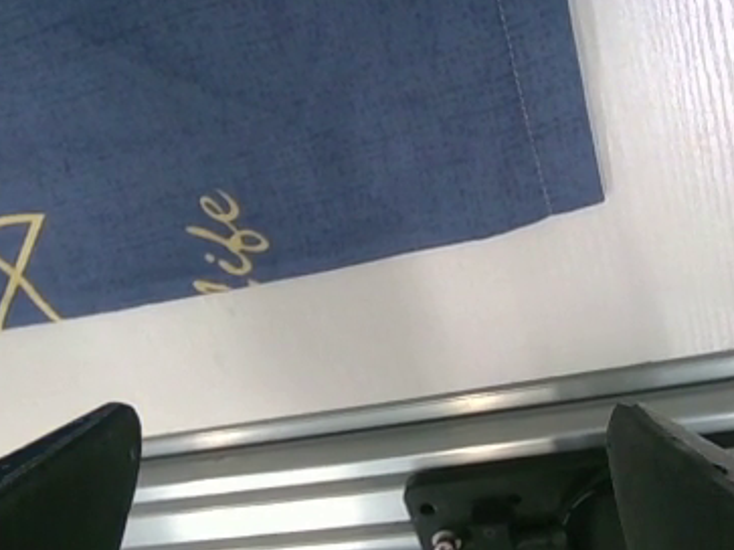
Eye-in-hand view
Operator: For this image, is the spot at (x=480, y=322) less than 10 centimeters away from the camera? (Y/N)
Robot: N.
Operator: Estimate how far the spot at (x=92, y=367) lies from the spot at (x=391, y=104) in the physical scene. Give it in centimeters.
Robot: 18.8 centimeters.
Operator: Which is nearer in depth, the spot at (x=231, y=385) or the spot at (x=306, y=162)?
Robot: The spot at (x=306, y=162).
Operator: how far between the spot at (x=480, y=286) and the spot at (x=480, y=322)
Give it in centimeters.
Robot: 1.7 centimeters.
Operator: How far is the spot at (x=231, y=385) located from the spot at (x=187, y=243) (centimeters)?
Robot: 7.3 centimeters.
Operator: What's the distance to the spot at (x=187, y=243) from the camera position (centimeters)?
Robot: 31.9 centimeters.
